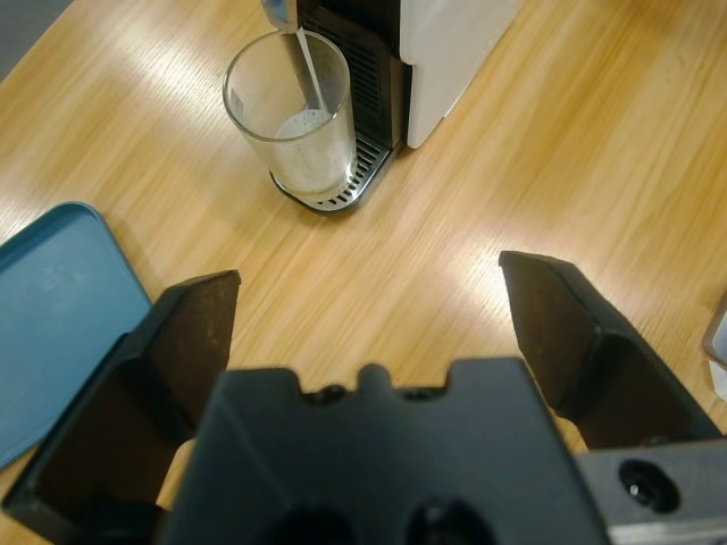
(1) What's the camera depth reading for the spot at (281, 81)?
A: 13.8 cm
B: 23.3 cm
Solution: B
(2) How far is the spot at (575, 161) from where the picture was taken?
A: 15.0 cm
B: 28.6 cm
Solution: B
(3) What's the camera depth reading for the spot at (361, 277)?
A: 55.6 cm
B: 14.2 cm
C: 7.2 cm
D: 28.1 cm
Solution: D
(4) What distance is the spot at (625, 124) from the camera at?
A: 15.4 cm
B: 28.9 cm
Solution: B
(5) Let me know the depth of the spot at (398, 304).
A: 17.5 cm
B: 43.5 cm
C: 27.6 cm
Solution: C
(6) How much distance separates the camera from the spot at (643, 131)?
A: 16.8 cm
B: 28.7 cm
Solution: B
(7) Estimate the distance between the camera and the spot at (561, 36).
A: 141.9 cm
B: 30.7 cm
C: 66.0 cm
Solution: B
